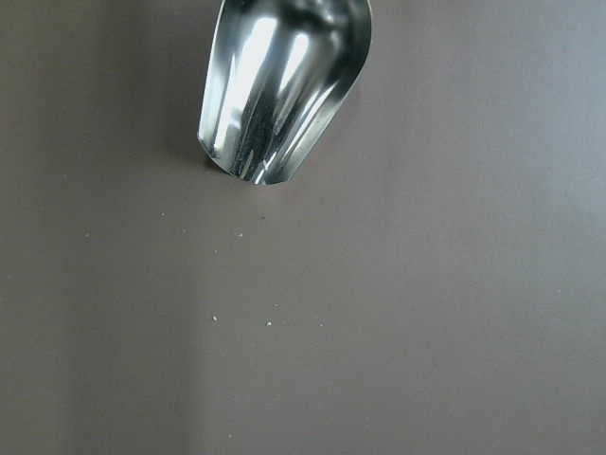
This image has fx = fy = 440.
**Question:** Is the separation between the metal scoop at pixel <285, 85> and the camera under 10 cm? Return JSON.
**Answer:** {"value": false}

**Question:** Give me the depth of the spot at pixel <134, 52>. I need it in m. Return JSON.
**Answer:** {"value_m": 0.307}

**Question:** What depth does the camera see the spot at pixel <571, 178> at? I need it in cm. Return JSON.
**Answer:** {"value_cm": 33.0}

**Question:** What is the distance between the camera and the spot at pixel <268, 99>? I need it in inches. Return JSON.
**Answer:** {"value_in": 11.4}

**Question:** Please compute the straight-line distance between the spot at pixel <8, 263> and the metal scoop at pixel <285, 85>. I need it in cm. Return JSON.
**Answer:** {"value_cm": 22.9}

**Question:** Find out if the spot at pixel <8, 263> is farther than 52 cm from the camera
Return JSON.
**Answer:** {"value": false}

